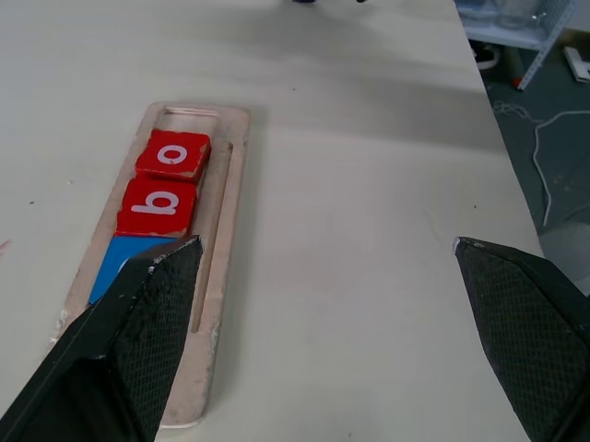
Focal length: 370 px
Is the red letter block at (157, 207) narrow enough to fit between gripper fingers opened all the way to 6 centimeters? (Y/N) Y
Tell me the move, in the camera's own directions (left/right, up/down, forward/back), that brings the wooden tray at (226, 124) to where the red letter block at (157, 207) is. left: 2.4 centimeters, then down: 4.7 centimeters, then back: 3.9 centimeters
